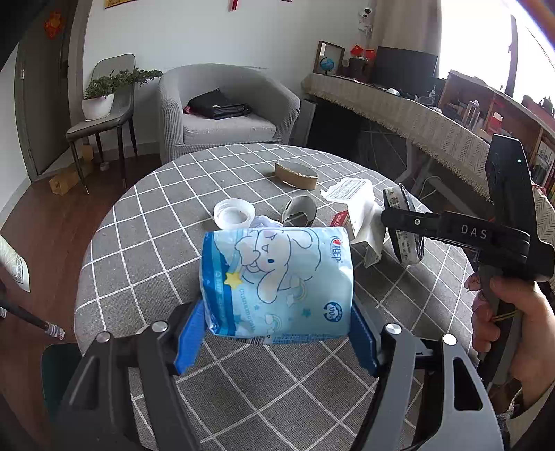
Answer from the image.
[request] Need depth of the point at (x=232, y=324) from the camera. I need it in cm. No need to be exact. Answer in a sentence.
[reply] Along the camera's viewing axis, the point at (x=232, y=324) is 9 cm out.
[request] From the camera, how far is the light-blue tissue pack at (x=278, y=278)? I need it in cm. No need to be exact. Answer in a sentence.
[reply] The range from the camera to the light-blue tissue pack at (x=278, y=278) is 10 cm.
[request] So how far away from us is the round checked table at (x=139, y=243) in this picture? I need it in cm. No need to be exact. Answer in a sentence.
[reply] The camera is separated from the round checked table at (x=139, y=243) by 16 cm.
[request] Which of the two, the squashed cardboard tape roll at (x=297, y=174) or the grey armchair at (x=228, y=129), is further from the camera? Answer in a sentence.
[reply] Comparing the grey armchair at (x=228, y=129) and the squashed cardboard tape roll at (x=297, y=174), the more distant object is the grey armchair.
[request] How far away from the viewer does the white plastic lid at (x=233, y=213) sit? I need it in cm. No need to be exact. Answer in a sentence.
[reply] The distance from the camera to the white plastic lid at (x=233, y=213) comes out to 21 cm.
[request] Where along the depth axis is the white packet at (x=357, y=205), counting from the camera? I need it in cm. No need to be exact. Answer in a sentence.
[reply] The distance from the camera to the white packet at (x=357, y=205) comes out to 17 cm.
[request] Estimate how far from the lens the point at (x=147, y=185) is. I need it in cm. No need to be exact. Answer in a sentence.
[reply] The depth at the point at (x=147, y=185) is 23 cm.
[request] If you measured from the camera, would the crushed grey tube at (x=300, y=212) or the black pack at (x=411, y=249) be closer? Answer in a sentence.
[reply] Between the crushed grey tube at (x=300, y=212) and the black pack at (x=411, y=249), the one closer to the camera is the black pack.
